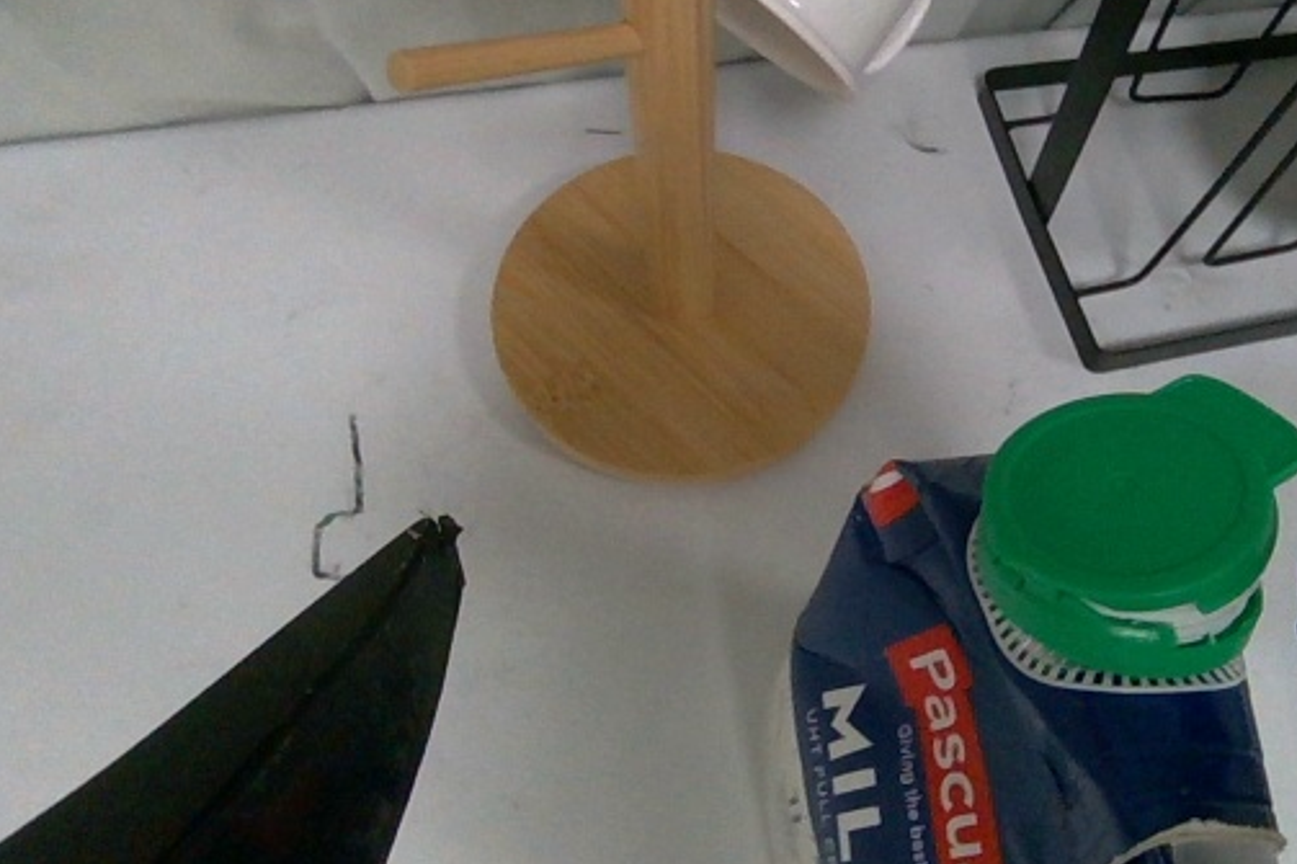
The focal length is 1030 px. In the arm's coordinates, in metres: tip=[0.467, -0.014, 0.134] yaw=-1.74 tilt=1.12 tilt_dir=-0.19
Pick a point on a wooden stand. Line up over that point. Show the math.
Wooden stand: at (679, 297)
Going straight down, the gripper lands at: (786, 735)
Error right in the image ≈ -0.027 m
Error up in the image ≈ 0.145 m
Image right, in the arm's axes = (cos(yaw), sin(yaw)) = (cos(-1.74), sin(-1.74)) = (-0.168, -0.986)
Image up, in the arm's axes = (-sin(yaw), cos(yaw)) = (0.986, -0.168)
Move = error right * image right + error up * image up = -0.027 * (-0.168, -0.986) + 0.145 * (0.986, -0.168) = (0.148, 0.002) m
New position = tip + move = (0.467, -0.014) + (0.148, 0.002) = (0.615, -0.012) m
Distance to move = sqrt(0.148^2 + 0.002^2) = 0.148 m
Lined up before moving (within 0.02 m)? 0.148 >= 0.02, so no
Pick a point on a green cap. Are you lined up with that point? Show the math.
Green cap: at (1125, 504)
Going straight down, the gripper lands at: (786, 735)
Error right in the image ≈ 0.030 m
Error up in the image ≈ 0.005 m
Image right, in the arm's axes = (cos(yaw), sin(yaw)) = (cos(-1.74), sin(-1.74)) = (-0.168, -0.986)
Image up, in the arm's axes = (-sin(yaw), cos(yaw)) = (0.986, -0.168)
Move = error right * image right + error up * image up = 0.030 * (-0.168, -0.986) + 0.005 * (0.986, -0.168) = (0.000, -0.030) m
New position = tip + move = (0.467, -0.014) + (0.000, -0.030) = (0.467, -0.044) m
Distance to move = sqrt(0.000^2 + (-0.030)^2) = 0.030 m
Lined up (within 0.02 m)? 0.030 >= 0.02, so no
